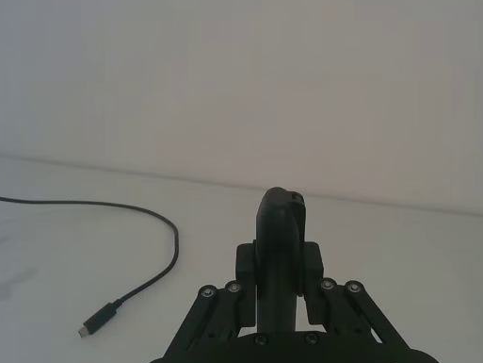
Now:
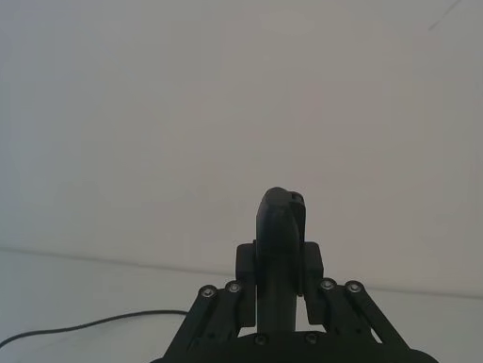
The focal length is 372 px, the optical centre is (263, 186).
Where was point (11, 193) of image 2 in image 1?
out of view
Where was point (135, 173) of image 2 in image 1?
[98, 61]
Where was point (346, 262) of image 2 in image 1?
[316, 169]
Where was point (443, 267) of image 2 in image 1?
[409, 178]
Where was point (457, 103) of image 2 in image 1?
[446, 3]
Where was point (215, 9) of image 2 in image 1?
out of view
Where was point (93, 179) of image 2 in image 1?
[50, 65]
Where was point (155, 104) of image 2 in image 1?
out of view
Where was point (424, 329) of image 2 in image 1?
[386, 229]
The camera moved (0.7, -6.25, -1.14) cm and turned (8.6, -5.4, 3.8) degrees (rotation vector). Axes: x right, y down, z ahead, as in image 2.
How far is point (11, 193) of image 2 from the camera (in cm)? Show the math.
Same point in image 1: out of view, so can't triangulate
Depth by eye ≈ 64.8 cm
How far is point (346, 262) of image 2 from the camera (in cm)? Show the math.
Same point in image 1: (316, 169)
Lens distortion: small
With the camera's turn undone = (316, 169) rotated by (-8.6, 5.4, -3.8) degrees = (353, 220)
Shift in y = 220 − 262 = -42 px
Pixels from centre = 220 − 186 = 34 px
Depth = (focal length × move down − pixels from centre × move ahead) ÷ shift = (372 × (-6.25) − 34 × (-1.14)) ÷ (-42) = (-2325 − (-38.76)) ÷ (-42) = -2286.24 ÷ (-42) = 54.4 cm
